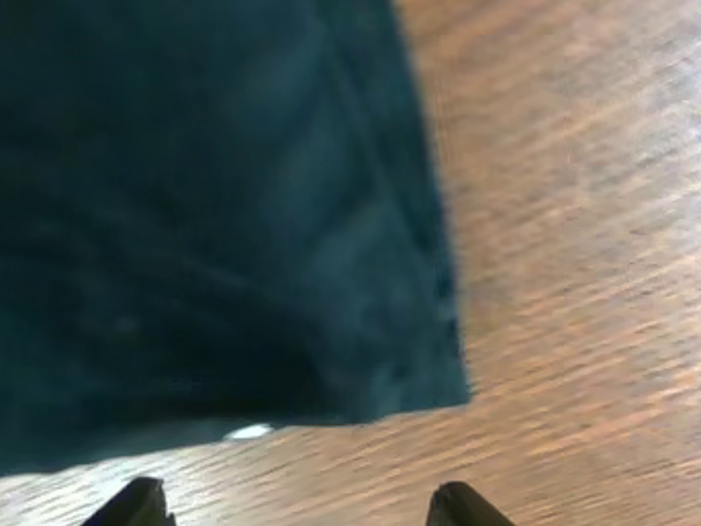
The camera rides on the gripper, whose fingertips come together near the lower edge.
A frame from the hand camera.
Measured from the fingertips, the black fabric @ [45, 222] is 6.9 cm away.
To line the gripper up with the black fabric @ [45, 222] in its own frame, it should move 4.6 cm left and 2.8 cm up.
